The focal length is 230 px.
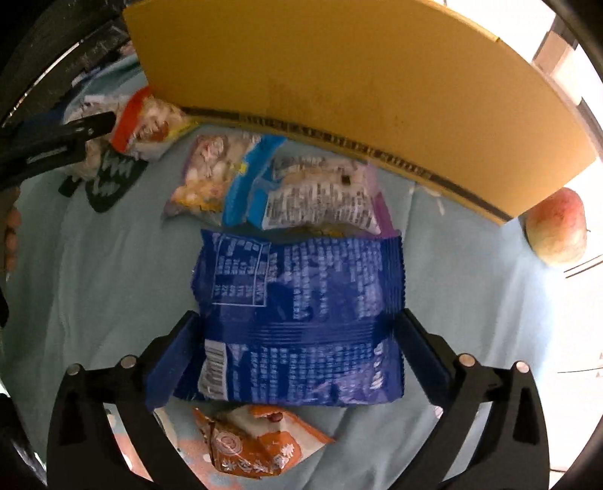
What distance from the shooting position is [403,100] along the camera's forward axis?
0.095 m

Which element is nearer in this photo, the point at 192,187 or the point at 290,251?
the point at 290,251

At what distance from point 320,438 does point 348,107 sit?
0.183m

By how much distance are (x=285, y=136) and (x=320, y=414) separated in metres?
0.180

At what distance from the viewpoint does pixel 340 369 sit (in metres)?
0.087

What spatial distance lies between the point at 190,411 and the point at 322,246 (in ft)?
0.394

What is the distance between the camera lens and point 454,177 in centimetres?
12.8

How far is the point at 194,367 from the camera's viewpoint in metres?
0.091

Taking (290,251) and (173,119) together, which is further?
(173,119)

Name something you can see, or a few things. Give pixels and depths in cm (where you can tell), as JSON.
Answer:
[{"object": "yellow box", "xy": [357, 83], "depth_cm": 9.6}, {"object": "purple-and-blue packet", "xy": [286, 189], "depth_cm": 12.1}, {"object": "apple", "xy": [558, 230]}, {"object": "blue snack packet", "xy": [301, 320], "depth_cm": 9.0}, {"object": "orange packet", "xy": [260, 444], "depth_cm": 7.4}, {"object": "teal cloth", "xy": [94, 282]}]

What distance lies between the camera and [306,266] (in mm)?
96

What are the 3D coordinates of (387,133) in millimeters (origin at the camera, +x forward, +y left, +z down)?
(120, -53, -68)

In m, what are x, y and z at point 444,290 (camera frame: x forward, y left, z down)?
(0.127, -0.094, 0.028)

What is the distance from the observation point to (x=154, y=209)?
13.7 cm

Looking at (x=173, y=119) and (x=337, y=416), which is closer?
(x=337, y=416)

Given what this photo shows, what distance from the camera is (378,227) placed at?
0.112 m

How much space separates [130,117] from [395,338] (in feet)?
0.713

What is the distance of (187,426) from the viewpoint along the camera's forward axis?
0.094 metres
